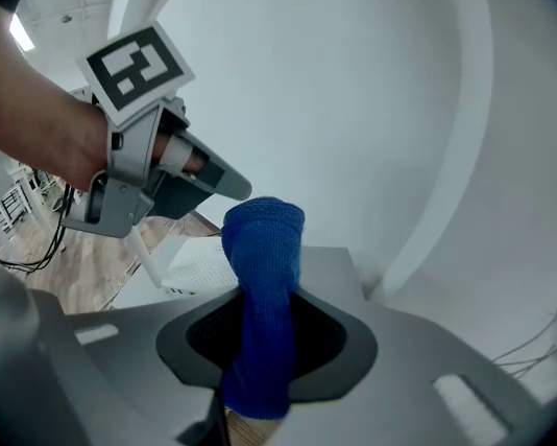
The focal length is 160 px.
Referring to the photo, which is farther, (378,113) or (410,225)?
(410,225)

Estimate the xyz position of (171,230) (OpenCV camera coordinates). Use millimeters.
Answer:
(-688, 56, 904)

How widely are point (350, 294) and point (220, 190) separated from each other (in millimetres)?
262

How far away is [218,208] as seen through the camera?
729 millimetres

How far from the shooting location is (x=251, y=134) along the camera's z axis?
39.6cm

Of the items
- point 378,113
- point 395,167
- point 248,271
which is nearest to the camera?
point 248,271

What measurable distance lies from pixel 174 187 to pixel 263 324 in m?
0.144

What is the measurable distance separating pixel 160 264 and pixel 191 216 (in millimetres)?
835

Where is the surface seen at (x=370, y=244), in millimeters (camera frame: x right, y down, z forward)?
(219, 54, 348)

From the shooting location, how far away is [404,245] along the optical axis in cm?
29.3

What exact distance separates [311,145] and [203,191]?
0.262 meters

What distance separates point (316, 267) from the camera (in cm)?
29.8

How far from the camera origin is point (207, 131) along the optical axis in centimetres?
50.6

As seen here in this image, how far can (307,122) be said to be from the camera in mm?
293

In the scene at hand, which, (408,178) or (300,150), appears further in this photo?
(300,150)

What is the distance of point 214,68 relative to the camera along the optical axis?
0.332m

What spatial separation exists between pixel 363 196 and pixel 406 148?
0.124m

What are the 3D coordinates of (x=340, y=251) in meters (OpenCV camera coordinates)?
(0.134, 0.062, 0.331)

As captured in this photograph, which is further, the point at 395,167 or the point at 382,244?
the point at 382,244

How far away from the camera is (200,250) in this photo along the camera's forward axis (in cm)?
27.6

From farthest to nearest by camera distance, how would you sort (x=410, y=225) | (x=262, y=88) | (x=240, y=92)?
(x=240, y=92) → (x=262, y=88) → (x=410, y=225)

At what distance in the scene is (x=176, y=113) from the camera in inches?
3.07

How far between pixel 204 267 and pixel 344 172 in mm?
318
